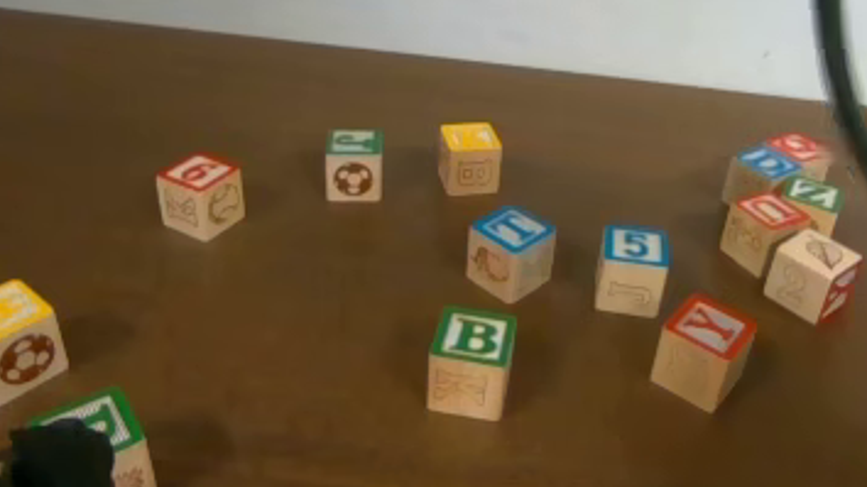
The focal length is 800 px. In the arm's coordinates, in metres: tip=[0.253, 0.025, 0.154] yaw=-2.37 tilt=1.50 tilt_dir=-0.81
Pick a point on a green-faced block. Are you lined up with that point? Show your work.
Green-faced block: at (471, 338)
Going straight down, the gripper lands: below the image
Error right in the image ≈ 0.000 m
Error up in the image ≈ 0.174 m
Image right, in the arm's axes = (cos(yaw), sin(yaw)) = (cos(-2.37), sin(-2.37)) = (-0.717, -0.697)
Image up, in the arm's axes = (-sin(yaw), cos(yaw)) = (0.697, -0.717)
Move = error right · image right + error up · image up = 0.000 · (-0.717, -0.697) + 0.174 · (0.697, -0.717) = (0.121, -0.125) m
Target = tip + move = (0.253, 0.025) + (0.121, -0.125) = (0.374, -0.100) m
Distance to move = √(0.121² + (-0.125)²) = 0.174 m
Lined up (within 0.02 m)? 0.174 ≥ 0.02, so no
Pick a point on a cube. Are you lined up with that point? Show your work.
Cube: at (3, 334)
Going straight down, the gripper lands: below the image
Error right in the image ≈ -0.175 m
Error up in the image ≈ 0.161 m
Image right, in the arm's axes = (cos(yaw), sin(yaw)) = (cos(-2.37), sin(-2.37)) = (-0.717, -0.697)
Image up, in the arm's axes = (-sin(yaw), cos(yaw)) = (0.697, -0.717)
Move = error right · image right + error up · image up = -0.175 · (-0.717, -0.697) + 0.161 · (0.697, -0.717) = (0.238, 0.007) m
Target = tip + move = (0.253, 0.025) + (0.238, 0.007) = (0.491, 0.032) m
Distance to move = √(0.238² + 0.007²) = 0.238 m
Lined up (within 0.02 m)? 0.238 ≥ 0.02, so no
